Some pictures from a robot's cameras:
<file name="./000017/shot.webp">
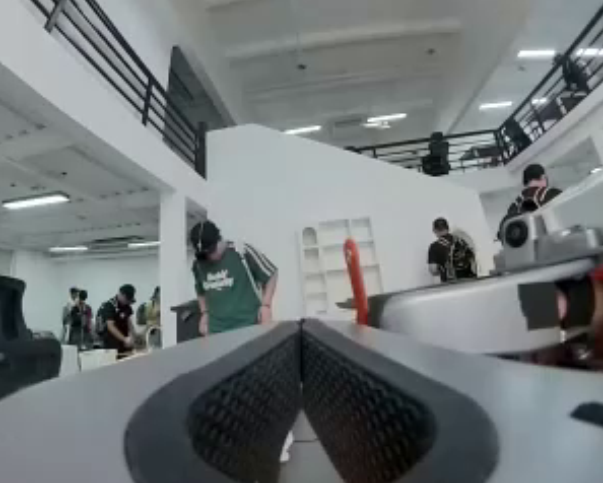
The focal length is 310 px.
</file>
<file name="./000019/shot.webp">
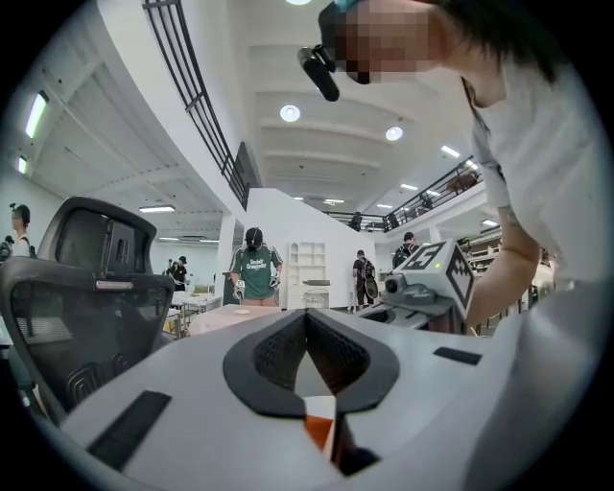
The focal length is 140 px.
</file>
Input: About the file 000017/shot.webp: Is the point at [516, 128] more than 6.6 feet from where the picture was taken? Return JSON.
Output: {"answer": true}
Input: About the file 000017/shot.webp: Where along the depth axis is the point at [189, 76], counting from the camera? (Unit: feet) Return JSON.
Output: {"answer_ft": 14.2}
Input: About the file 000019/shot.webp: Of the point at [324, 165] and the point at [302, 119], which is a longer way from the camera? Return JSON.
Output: {"answer": "point at [324, 165]"}
